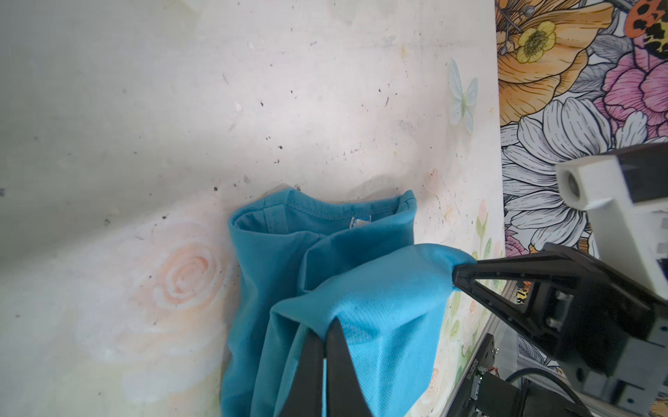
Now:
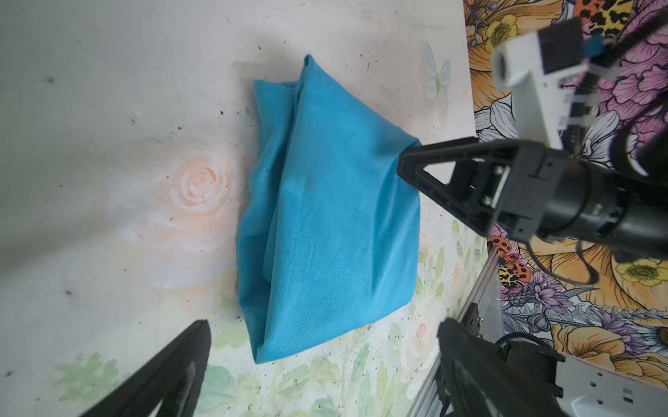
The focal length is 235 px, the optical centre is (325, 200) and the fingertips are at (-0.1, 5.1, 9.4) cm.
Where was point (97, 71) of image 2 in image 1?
[60, 169]
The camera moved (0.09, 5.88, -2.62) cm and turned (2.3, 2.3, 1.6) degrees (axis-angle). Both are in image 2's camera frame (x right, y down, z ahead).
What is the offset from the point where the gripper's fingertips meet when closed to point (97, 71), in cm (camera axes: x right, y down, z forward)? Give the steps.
Match in image 1: (60, 169)
Lens distortion: small
With the camera's turn undone = (60, 169) rotated by (-2.3, -2.3, -1.6) degrees = (38, 185)
Disparity in y = 185 - 71 = 114 px
Pixels from centre = 185 - 200 = -15 px
Depth = (focal length × move down - pixels from centre × move ahead) / disparity = (235 × 5.88 - (-15) × (-2.62)) / 114 = (1381.8 - 39.3) / 114 = 1342.5 / 114 = 11.8 cm
Right of the camera ≈ -11.5 cm
Down from the camera ≈ -6.1 cm
From the fingertips = (right, down, depth) - fingertips = (-11.5, -6.1, 11.8) - (-0.1, 5.1, 9.4) = (-11.4, -11.2, 2.4) cm
Between the fingers? no
